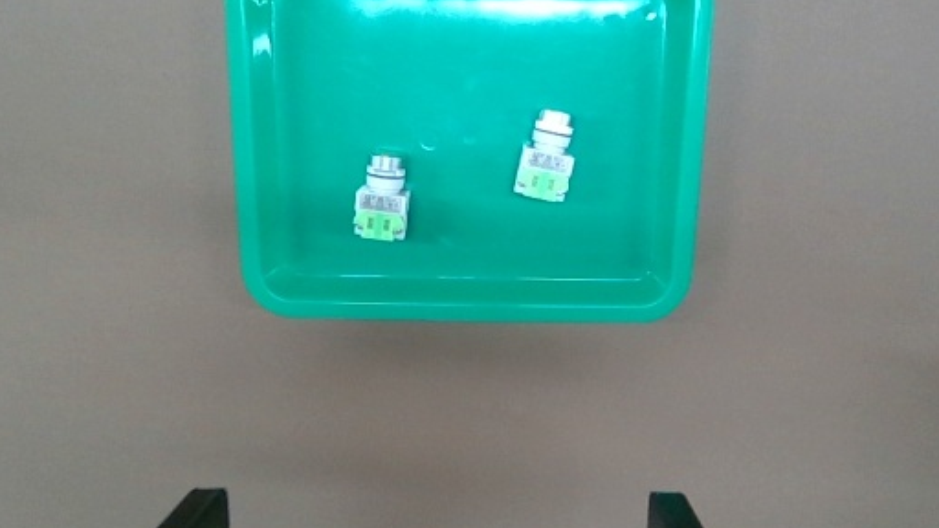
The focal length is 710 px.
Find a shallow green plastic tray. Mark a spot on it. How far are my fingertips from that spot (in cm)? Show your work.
Where the fingertips would meet: pixel (441, 507), depth ≈ 16.4 cm
Shallow green plastic tray: pixel (426, 55), depth ≈ 51.7 cm
Forward = object depth − fingertip depth = 51.7 − 16.4 = 35.3 cm
Right of the fingertips ≈ -3.3 cm
Down from the fingertips ≈ -19.5 cm
Distance = √(forward² + right² + down²) = √(35.3² + (-3.3)² + (-19.5)²) = 40.5 cm
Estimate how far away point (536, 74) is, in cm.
52.0
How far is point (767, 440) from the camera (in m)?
0.59
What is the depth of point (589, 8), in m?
0.51
